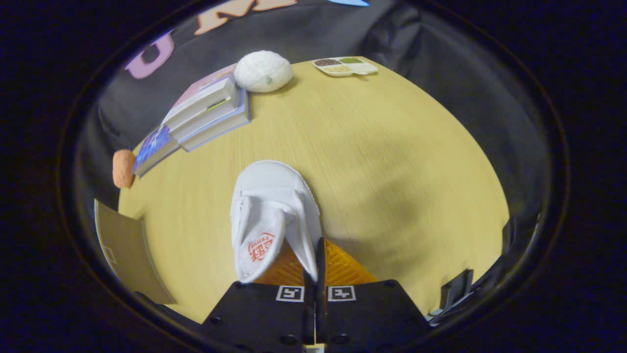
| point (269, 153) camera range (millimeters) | 232 |
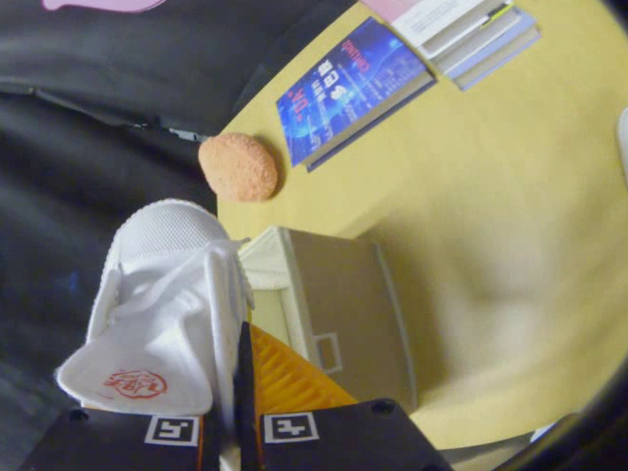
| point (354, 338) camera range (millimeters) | 275 |
